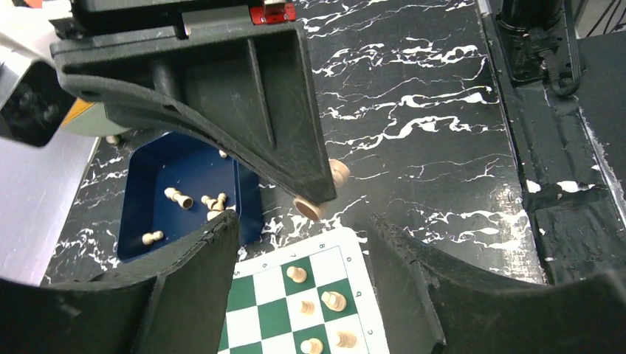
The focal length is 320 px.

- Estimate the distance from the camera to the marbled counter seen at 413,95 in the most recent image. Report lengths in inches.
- roughly 16.2 inches
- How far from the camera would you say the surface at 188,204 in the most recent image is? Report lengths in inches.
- roughly 18.3 inches
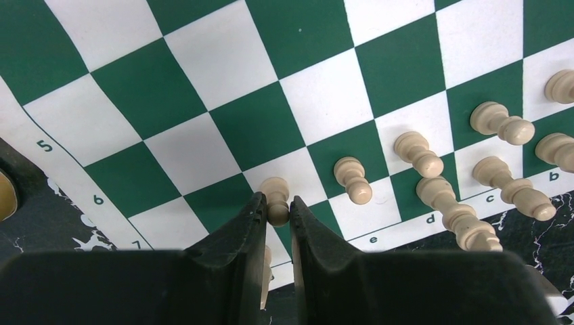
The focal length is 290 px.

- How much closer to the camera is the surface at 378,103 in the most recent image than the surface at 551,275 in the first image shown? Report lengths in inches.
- 5.2 inches
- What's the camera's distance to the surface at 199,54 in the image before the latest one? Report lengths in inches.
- roughly 5.3 inches
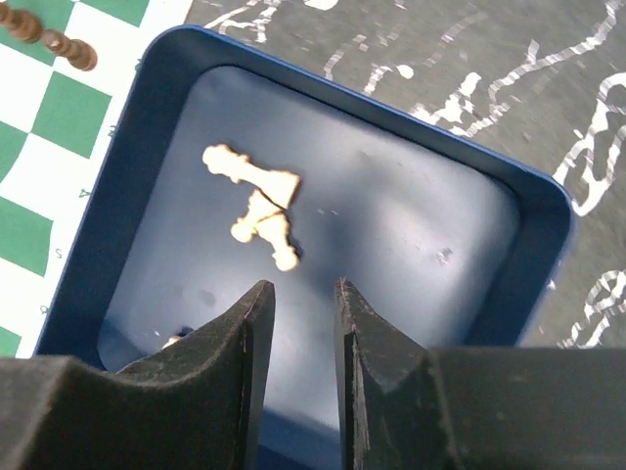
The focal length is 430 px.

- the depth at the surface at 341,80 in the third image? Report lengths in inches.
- roughly 8.5 inches
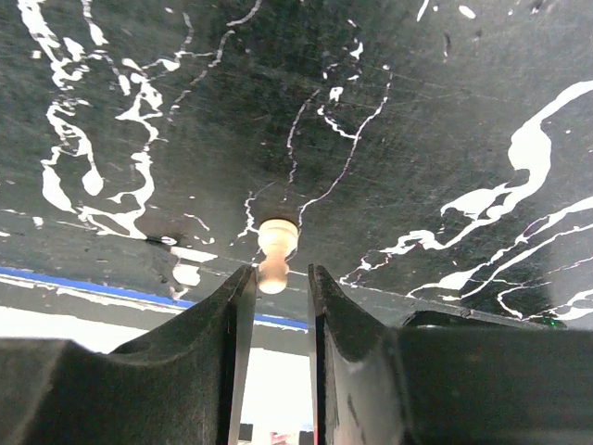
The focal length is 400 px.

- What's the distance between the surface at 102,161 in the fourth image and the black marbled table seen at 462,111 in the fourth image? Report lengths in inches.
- roughly 4.6 inches
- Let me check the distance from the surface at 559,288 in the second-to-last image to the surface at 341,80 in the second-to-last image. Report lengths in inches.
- roughly 6.1 inches
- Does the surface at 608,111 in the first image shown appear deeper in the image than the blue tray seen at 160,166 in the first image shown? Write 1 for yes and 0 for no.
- 0
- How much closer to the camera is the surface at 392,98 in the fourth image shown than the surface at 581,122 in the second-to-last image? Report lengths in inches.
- 3.8 inches
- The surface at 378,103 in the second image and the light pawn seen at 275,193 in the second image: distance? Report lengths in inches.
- roughly 2.7 inches
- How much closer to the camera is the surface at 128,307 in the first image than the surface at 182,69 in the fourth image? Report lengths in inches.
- 2.0 inches
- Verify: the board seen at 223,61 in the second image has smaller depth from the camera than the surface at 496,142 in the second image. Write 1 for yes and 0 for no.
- 1
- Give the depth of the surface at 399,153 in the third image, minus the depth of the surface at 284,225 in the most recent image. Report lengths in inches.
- 2.1 inches
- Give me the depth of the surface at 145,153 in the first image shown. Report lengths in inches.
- roughly 19.5 inches
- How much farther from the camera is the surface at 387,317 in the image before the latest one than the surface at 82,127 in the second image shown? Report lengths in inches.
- 3.3 inches
